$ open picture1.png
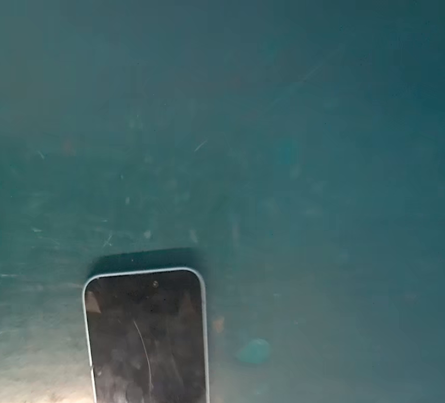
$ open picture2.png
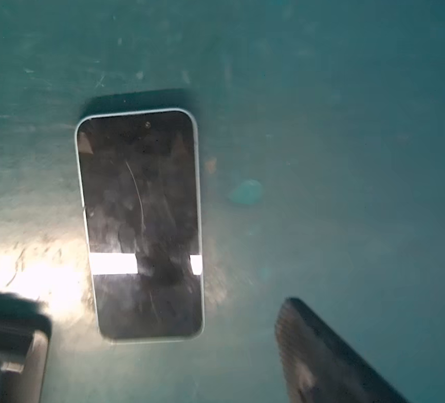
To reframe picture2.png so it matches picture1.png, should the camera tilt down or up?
up
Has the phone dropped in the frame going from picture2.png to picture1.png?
yes
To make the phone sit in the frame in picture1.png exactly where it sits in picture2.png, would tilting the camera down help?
yes
